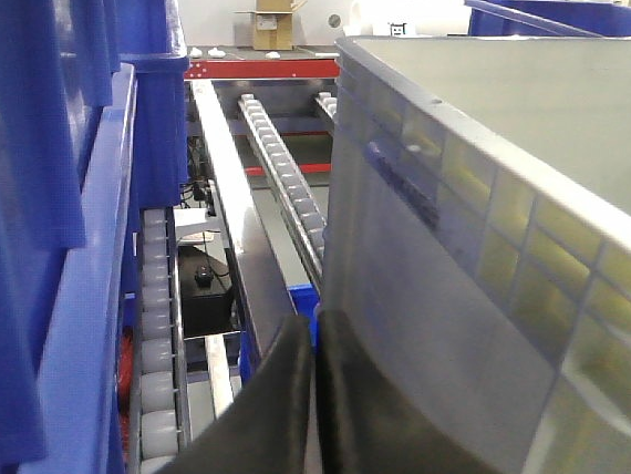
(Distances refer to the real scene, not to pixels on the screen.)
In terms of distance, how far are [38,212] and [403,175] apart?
0.158 m

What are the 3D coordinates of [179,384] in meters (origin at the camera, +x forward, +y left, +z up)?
(0.408, 0.100, -0.108)

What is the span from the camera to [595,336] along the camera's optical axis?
0.146 meters

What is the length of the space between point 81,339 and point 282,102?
0.887m

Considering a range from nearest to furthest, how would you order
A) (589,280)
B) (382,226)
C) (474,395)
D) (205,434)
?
1. (205,434)
2. (589,280)
3. (474,395)
4. (382,226)

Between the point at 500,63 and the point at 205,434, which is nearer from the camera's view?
the point at 205,434

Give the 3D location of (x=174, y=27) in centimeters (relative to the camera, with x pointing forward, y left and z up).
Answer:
(68.8, 18.0, 26.7)

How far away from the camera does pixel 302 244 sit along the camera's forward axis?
608 millimetres

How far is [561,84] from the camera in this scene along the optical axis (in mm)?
392

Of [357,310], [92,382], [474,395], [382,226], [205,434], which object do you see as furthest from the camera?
[357,310]

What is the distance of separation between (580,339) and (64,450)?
0.147 meters

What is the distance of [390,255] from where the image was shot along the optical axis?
295mm

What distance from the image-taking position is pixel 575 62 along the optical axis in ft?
1.270

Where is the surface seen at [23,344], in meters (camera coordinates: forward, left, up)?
(0.140, 0.074, -0.027)

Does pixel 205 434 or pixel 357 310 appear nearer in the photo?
pixel 205 434

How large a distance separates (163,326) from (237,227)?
11.7 centimetres

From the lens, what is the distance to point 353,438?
0.074 metres

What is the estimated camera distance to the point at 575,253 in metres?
0.145

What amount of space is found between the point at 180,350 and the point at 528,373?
0.324 metres

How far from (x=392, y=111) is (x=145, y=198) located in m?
0.378

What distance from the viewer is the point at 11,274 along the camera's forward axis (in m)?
0.138

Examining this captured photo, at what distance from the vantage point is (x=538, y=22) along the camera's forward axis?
86.2cm

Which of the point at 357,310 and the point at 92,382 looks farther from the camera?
the point at 357,310
